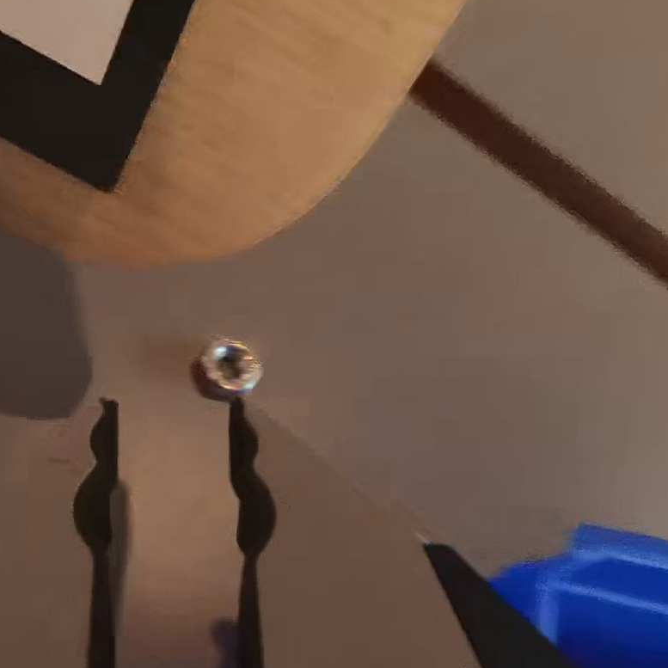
Determine the distance from the point at x=546, y=254 to the loose nut at x=230, y=365. No need to be exact. Spell it out. Answer: Fourteen centimetres
How much is the distance from the point at x=657, y=53 to the point at x=407, y=23? No need to be exact. Spell it out. Answer: Twenty-nine centimetres
Which is the more faraway one, the loose nut at x=230, y=365 or the point at x=75, y=123? Answer: The loose nut at x=230, y=365
Which is nearer in depth, the point at x=88, y=84 or the point at x=560, y=284? Answer: The point at x=88, y=84
